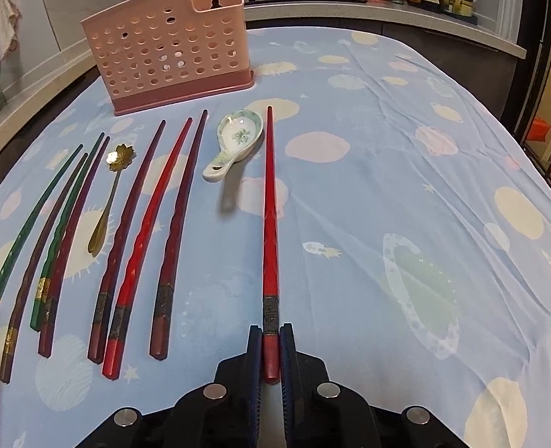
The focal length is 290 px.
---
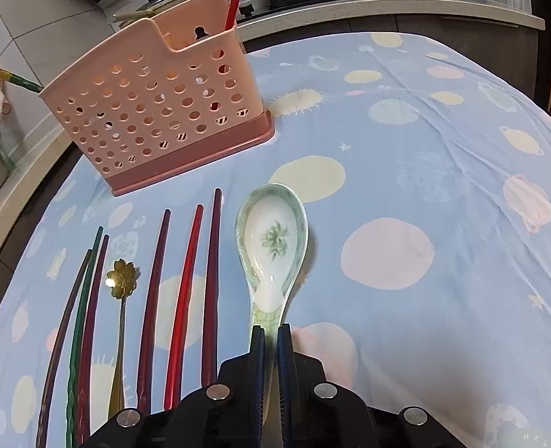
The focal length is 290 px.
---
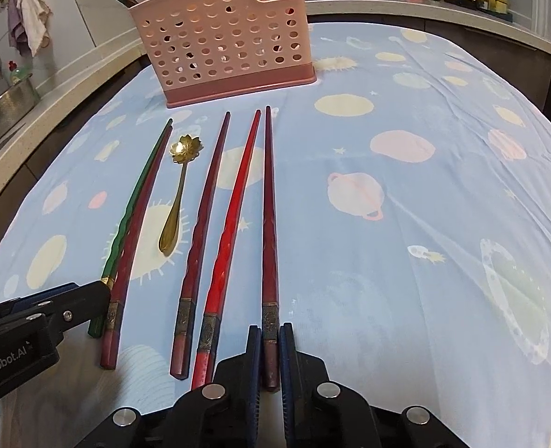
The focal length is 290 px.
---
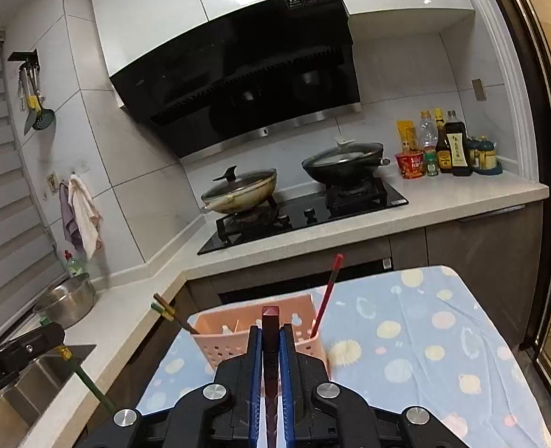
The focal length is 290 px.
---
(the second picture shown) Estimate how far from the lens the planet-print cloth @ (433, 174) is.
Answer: It's 0.168m away.
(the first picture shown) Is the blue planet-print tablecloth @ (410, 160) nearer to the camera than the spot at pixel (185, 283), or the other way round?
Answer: The spot at pixel (185, 283) is nearer.
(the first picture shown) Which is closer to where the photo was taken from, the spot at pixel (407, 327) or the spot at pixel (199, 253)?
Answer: Closer: the spot at pixel (407, 327)
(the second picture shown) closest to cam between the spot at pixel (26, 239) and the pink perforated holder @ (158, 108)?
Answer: The closer one is the pink perforated holder @ (158, 108).
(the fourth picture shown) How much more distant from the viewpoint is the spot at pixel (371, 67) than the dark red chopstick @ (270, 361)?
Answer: The gap is 1.048m.
